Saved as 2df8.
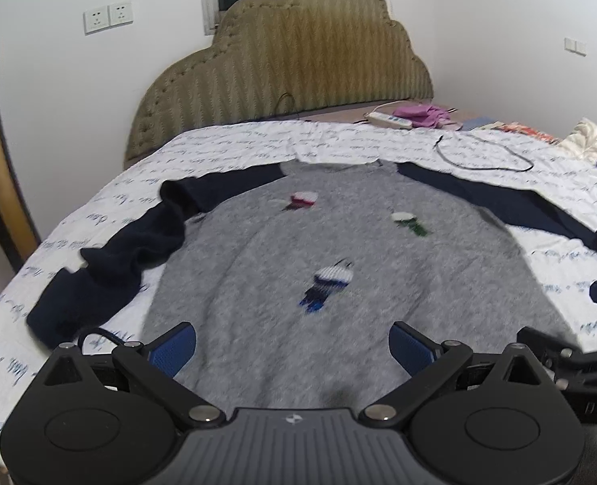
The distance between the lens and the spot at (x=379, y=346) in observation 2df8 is 20.5 centimetres.
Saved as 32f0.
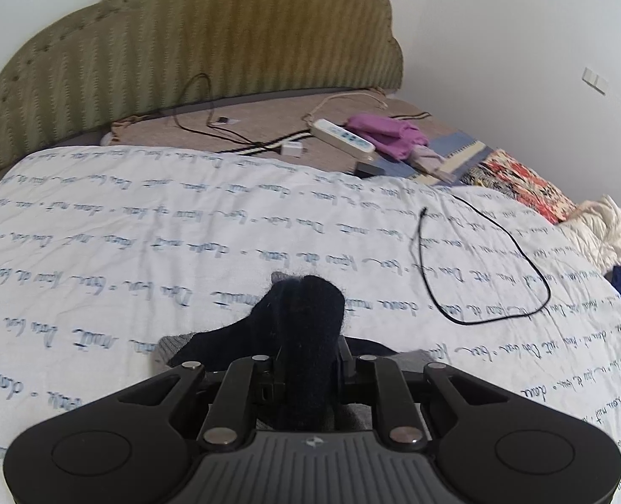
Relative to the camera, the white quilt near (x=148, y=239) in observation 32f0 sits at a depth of 33.7 centimetres.
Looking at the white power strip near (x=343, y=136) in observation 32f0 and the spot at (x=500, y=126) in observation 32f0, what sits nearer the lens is the white power strip near (x=343, y=136) in observation 32f0.
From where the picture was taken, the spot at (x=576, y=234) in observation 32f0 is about 60.0 centimetres away.
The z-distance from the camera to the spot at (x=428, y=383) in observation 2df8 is 6.9 centimetres.
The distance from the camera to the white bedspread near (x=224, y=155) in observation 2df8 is 63.0 centimetres.
